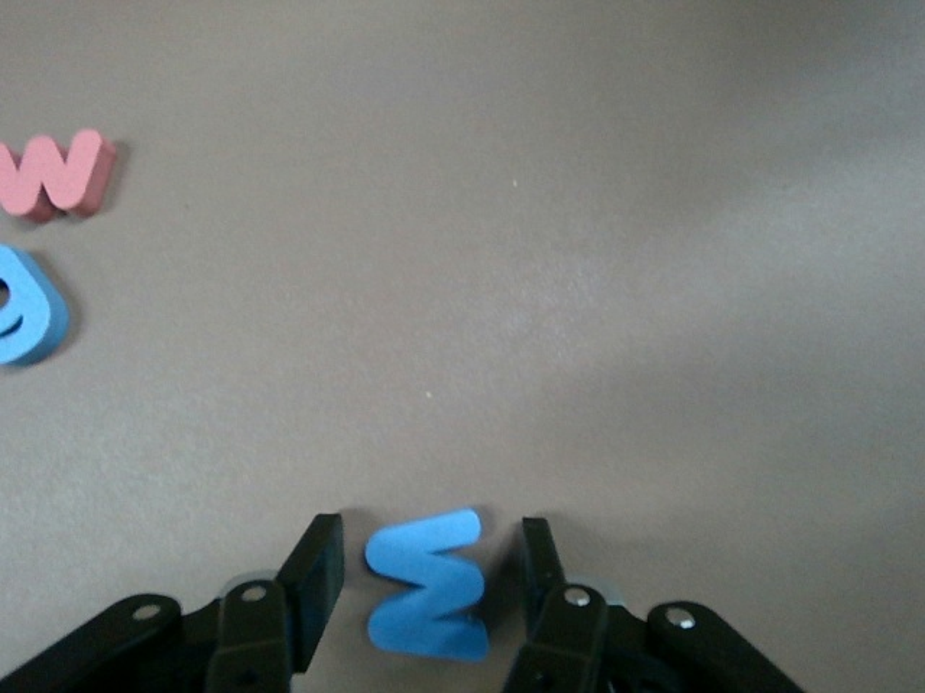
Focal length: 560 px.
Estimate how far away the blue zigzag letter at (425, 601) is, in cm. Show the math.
True size ≈ 3.5 cm
Opposite edges: (421, 518), (429, 655)
Size in the image = √((429 − 421)² + (655 − 518)²) = 137 px
Distance = focal length × true size / size in the image = 560 × 3.5 / 137 = 14.3 cm
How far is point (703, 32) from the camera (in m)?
0.183
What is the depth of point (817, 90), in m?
0.179
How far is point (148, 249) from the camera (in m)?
0.170
